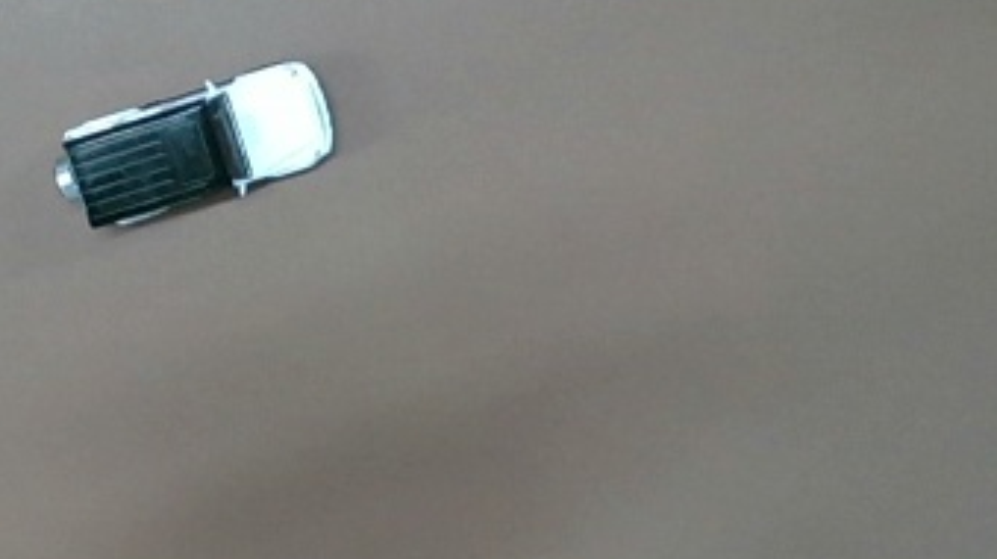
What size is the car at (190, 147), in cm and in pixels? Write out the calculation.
Actual size: about 13.6 cm
Edges: (57, 187), (328, 108)
Apparent size = sqrt((328 - 57)^2 + (187 - 108)^2) = 282 px
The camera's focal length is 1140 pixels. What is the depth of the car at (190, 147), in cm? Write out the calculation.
Depth = focal length * actual size / apparent size = 1140 * 13.6 / 282 = 55.0 cm
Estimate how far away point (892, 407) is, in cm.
60.9
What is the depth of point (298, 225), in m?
0.582
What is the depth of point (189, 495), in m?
0.610
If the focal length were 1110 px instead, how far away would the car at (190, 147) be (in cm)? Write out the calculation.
Depth = focal length * actual size / apparent size = 1110 * 13.6 / 282 = 53.5 cm
